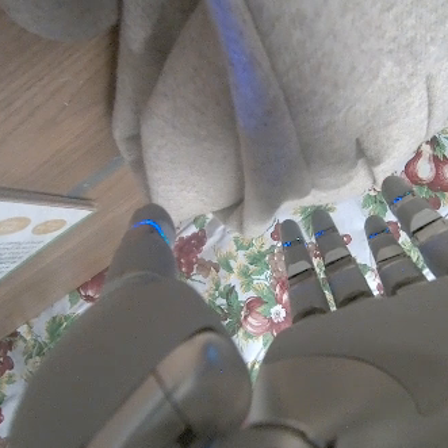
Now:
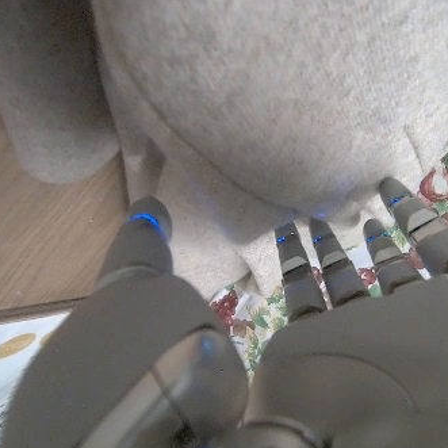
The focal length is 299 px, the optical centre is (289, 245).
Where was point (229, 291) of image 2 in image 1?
[198, 229]
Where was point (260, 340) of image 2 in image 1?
[224, 286]
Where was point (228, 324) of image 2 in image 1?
[192, 261]
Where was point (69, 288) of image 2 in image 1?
[31, 177]
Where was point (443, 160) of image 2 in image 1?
[431, 145]
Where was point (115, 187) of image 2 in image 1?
[100, 72]
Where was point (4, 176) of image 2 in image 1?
out of view
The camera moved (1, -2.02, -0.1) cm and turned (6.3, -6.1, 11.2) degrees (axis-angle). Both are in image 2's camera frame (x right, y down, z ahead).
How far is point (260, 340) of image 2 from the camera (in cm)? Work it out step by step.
In image 1: (224, 286)
Lens distortion: small, but non-square pixels can throw off triangulation
Estimated depth: about 57.4 cm
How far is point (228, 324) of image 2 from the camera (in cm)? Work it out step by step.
In image 1: (192, 261)
Lens distortion: small, but non-square pixels can throw off triangulation
Estimated depth: about 59.4 cm
